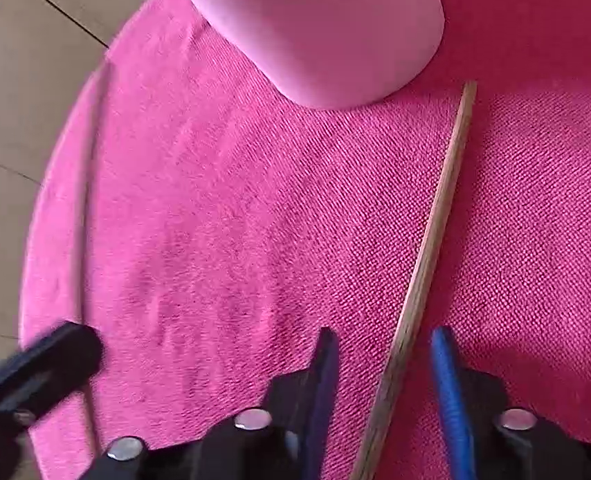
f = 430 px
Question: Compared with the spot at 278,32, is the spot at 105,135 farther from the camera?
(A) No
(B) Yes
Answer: B

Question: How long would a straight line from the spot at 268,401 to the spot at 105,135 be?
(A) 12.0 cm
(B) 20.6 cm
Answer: B

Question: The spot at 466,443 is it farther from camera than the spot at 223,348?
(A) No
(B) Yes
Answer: A

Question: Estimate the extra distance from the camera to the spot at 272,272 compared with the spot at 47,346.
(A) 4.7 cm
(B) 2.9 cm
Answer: A

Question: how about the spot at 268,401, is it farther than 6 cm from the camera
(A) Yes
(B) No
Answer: A

